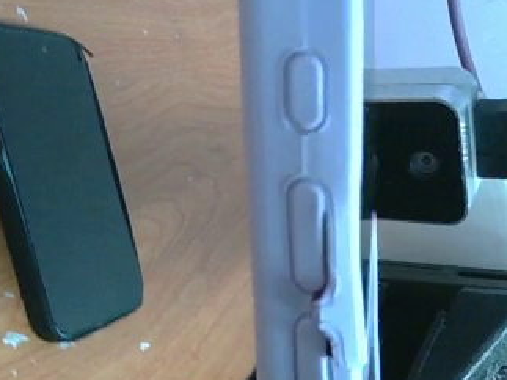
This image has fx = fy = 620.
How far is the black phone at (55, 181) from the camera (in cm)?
29.7
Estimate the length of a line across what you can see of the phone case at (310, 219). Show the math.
True span: about 1.1 cm
Endpoints: (250, 221), (360, 219)
Span in pixels = sqrt((360 - 250)^2 + (221 - 219)^2) = 110 px
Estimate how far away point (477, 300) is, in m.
0.170
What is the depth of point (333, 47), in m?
0.058
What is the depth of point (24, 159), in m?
0.279
